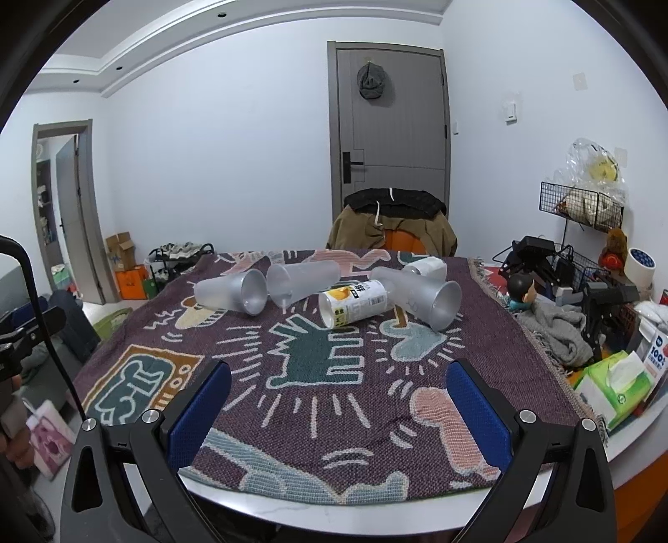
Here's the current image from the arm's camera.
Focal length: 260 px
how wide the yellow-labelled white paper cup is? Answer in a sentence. A gripper closing on the yellow-labelled white paper cup needs an opening of about 6.2 centimetres.
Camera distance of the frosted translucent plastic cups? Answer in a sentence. The frosted translucent plastic cups is at a depth of 44.6 centimetres.
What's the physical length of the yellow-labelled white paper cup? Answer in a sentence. The longest side of the yellow-labelled white paper cup is approximately 12.0 centimetres.
